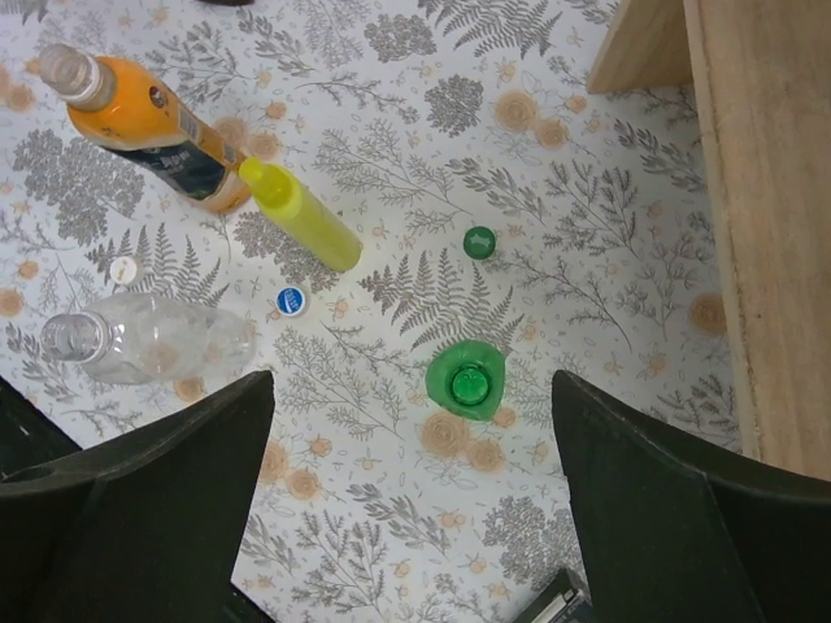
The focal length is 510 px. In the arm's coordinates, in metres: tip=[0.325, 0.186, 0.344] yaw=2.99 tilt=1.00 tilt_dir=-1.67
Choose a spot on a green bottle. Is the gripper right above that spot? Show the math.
Green bottle: at (465, 380)
Going straight down, the gripper lands at: (440, 381)
Error right in the picture ≈ 0.016 m
Error up in the picture ≈ 0.000 m
Picture right, in the arm's axes = (cos(yaw), sin(yaw)) = (cos(2.99), sin(2.99)) = (-0.989, 0.151)
Picture up, in the arm's axes = (-sin(yaw), cos(yaw)) = (-0.151, -0.989)
Move = error right * picture right + error up * picture up = 0.016 * (-0.989, 0.151) + 0.000 * (-0.151, -0.989) = (-0.016, 0.002) m
Goal = tip + move = (0.325, 0.186) + (-0.016, 0.002) = (0.309, 0.188) m
Length of the move = sqrt((-0.016)^2 + 0.002^2) = 0.016 m
Lined up (within 0.02 m)? 0.016 < 0.02, so yes
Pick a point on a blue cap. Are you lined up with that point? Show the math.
Blue cap: at (292, 301)
Going straight down, the gripper lands at: (440, 381)
Error right in the picture ≈ -0.144 m
Error up in the picture ≈ 0.074 m
Picture right, in the arm's axes = (cos(yaw), sin(yaw)) = (cos(2.99), sin(2.99)) = (-0.989, 0.151)
Picture up, in the arm's axes = (-sin(yaw), cos(yaw)) = (-0.151, -0.989)
Move = error right * picture right + error up * picture up = -0.144 * (-0.989, 0.151) + 0.074 * (-0.151, -0.989) = (0.131, -0.095) m
Goal = tip + move = (0.325, 0.186) + (0.131, -0.095) = (0.456, 0.091) m
Length of the move = sqrt(0.131^2 + (-0.095)^2) = 0.162 m
Lined up (within 0.02 m)? 0.162 >= 0.02, so no
